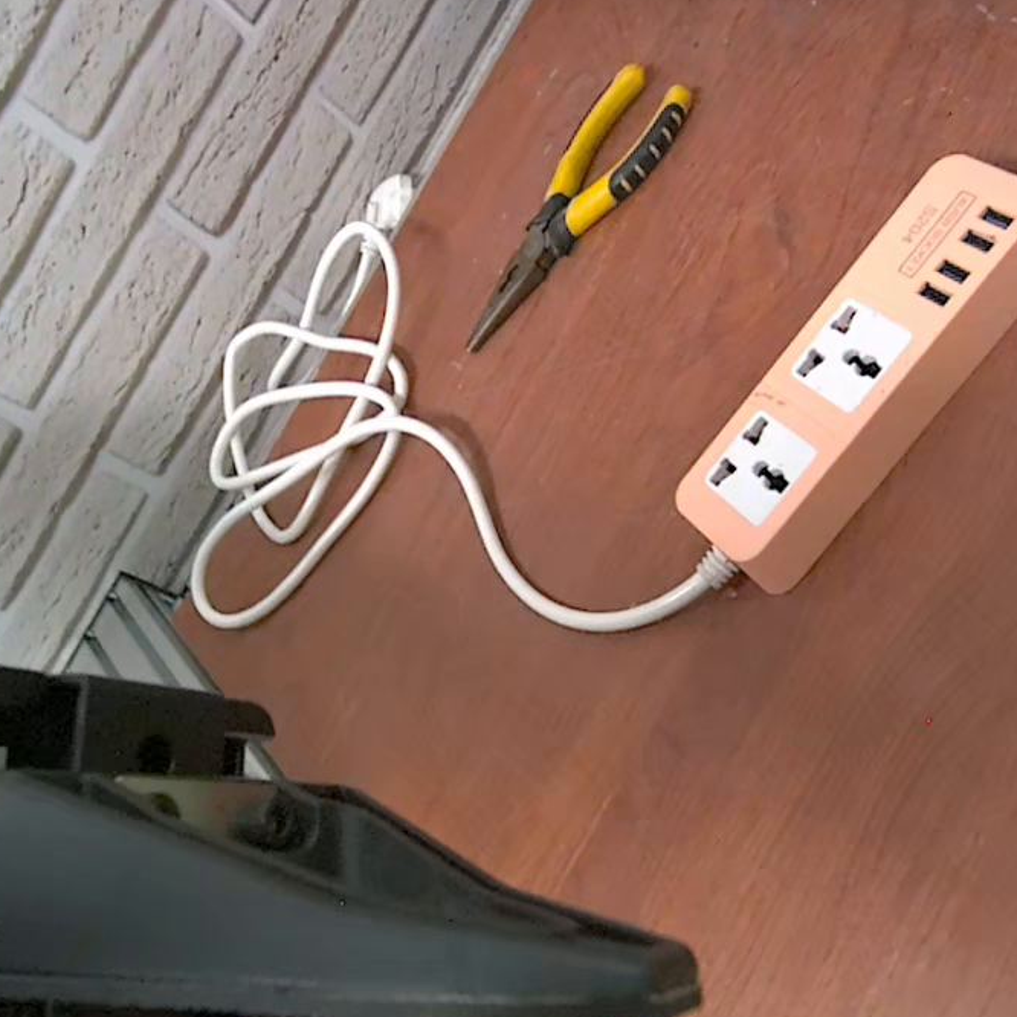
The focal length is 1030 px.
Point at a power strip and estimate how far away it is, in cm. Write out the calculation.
Pixel: (962, 254)
Edges: (812, 315), (935, 416)
Size in pixels = sqrt((935 - 812)^2 + (416 - 315)^2) = 159 px
Physical size: about 5.8 cm
Depth = focal length * physical size / size in pixels = 1030 * 5.8 / 159 = 37.6 cm
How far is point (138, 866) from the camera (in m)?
0.116
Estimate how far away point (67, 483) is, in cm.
65.3
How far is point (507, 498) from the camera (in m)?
0.508
